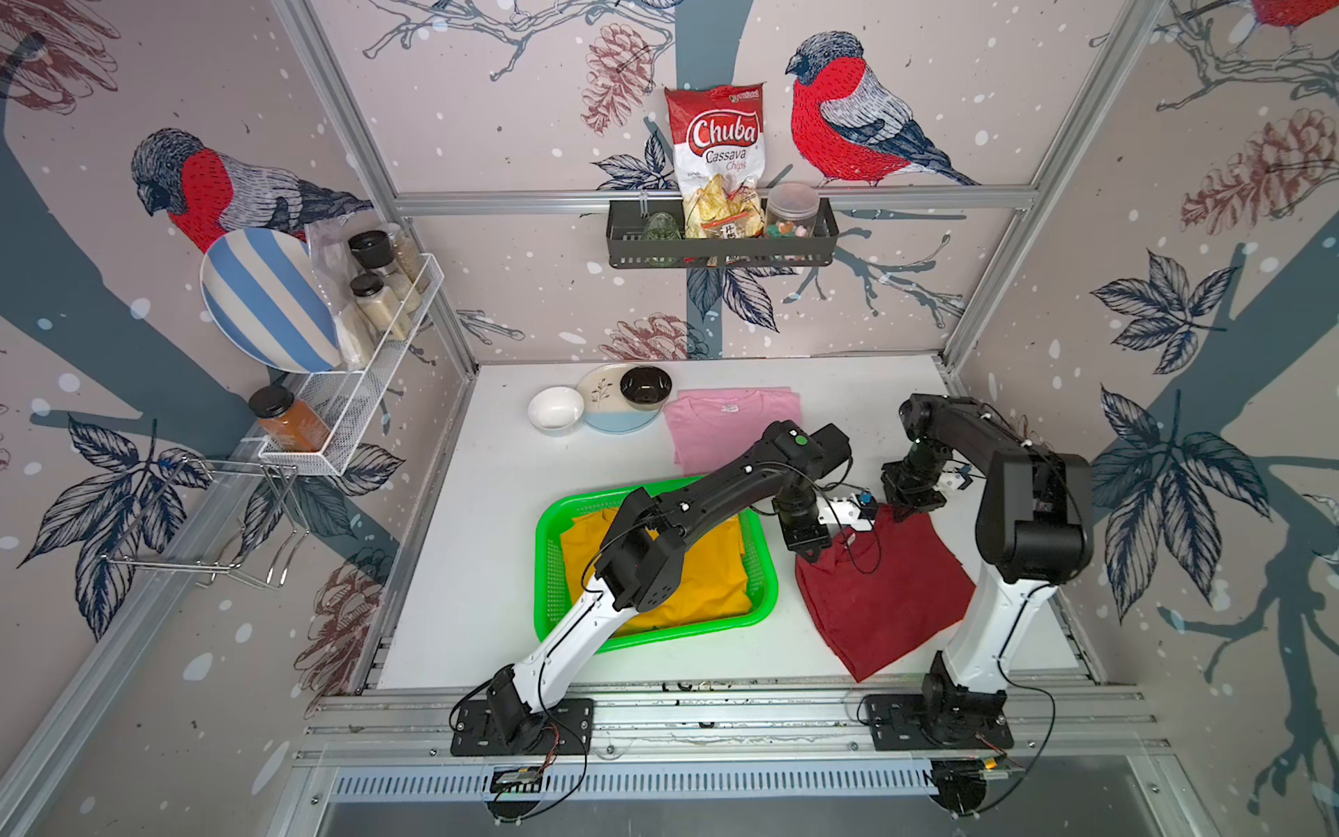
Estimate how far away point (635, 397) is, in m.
1.12
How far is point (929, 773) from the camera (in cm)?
71.0
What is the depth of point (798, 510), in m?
0.74
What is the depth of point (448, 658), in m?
0.80
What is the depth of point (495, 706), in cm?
65.5
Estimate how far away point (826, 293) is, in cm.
118.7
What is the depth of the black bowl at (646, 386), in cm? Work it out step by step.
True size ≈ 11.8 cm
Opposite edges: (618, 386), (673, 386)
Size in the image = 673 − 618 = 55 px
Focal length ≈ 510 px
Depth = focal length × true size ÷ size in the image = 510 × 11.8 ÷ 55 = 109.4 cm
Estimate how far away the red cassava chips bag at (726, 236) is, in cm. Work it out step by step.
True size ≈ 14.3 cm
Opposite edges: (687, 237), (764, 236)
Size in the image = √((764 − 687)² + (237 − 236)²) = 77 px
Depth = focal length × true size ÷ size in the image = 510 × 14.3 ÷ 77 = 94.7 cm
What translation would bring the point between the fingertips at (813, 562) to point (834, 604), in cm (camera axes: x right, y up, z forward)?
3.7, -7.3, 1.0
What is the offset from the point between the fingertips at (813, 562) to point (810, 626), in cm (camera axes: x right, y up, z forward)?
-0.3, -10.8, 0.8
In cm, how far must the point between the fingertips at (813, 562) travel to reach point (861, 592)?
11.5
